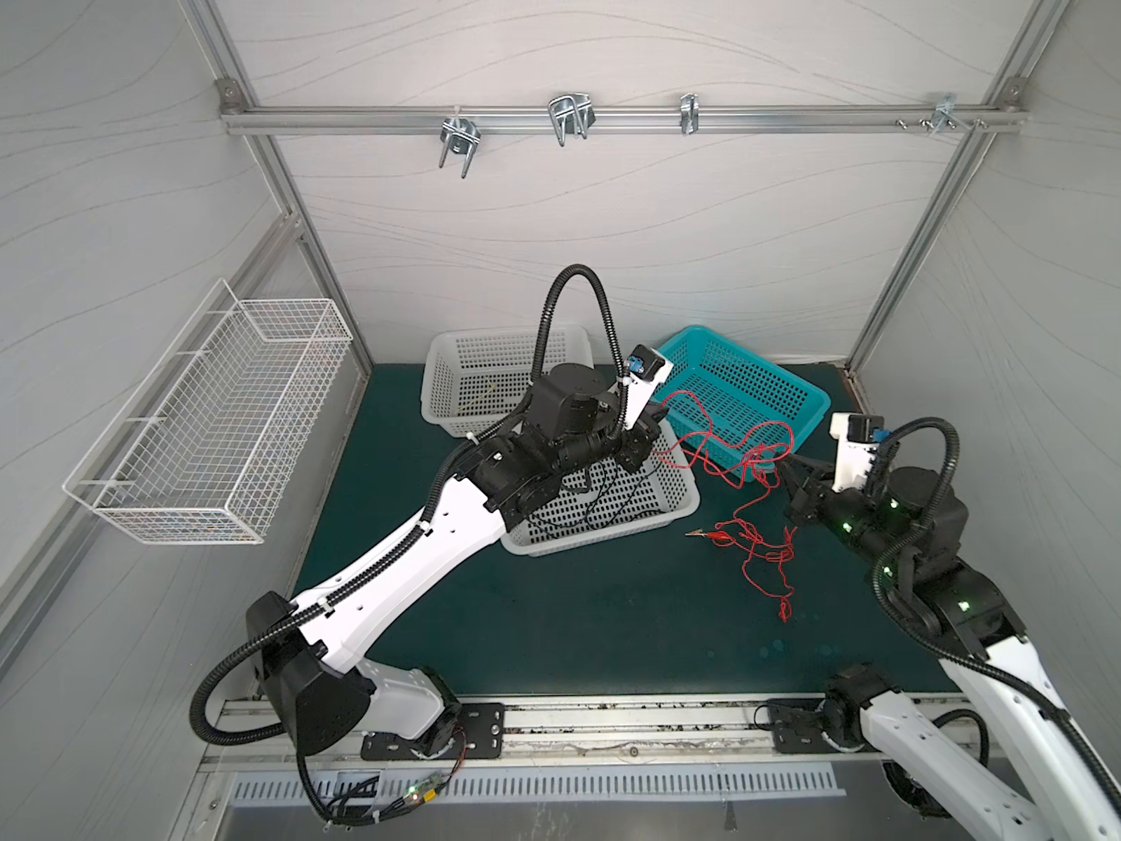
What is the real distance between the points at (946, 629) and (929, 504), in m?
0.122
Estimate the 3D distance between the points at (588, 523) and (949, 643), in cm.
59.9
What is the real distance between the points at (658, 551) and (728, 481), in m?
0.269
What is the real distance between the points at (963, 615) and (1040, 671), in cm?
7.3
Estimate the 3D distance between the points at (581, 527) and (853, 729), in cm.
50.9
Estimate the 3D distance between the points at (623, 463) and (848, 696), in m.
0.428
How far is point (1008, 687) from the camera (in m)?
0.445
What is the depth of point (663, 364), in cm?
57.3
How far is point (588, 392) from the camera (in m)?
0.502
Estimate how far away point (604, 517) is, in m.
0.981
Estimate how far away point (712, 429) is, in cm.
113.4
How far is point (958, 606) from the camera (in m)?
0.476
